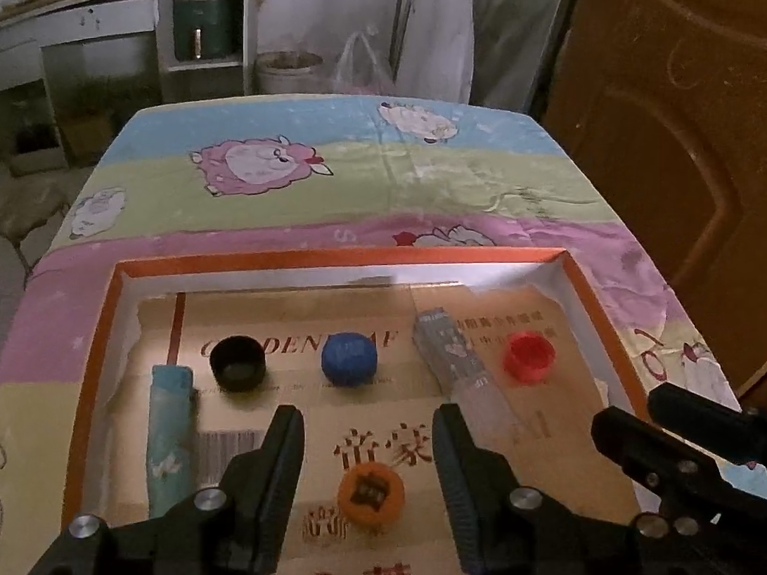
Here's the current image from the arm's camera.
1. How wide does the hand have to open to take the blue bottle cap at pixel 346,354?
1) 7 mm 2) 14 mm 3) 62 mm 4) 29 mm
4)
